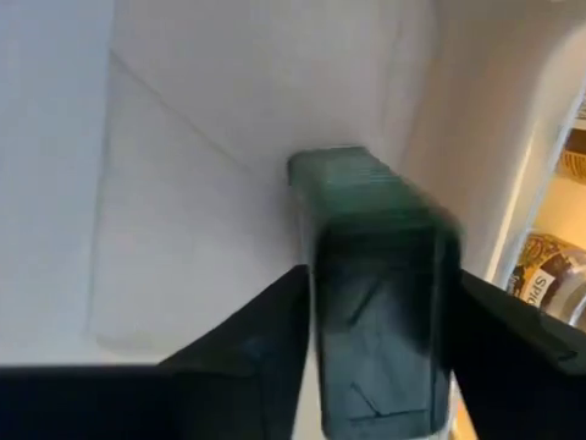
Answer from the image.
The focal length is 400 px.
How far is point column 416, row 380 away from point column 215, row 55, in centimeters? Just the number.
11.3
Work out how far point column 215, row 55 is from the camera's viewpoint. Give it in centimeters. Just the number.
13.1
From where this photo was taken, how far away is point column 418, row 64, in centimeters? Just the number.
14.2
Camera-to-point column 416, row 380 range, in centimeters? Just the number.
8.2
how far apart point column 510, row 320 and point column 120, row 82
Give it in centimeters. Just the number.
12.8
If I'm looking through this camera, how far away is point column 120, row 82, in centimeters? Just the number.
12.9
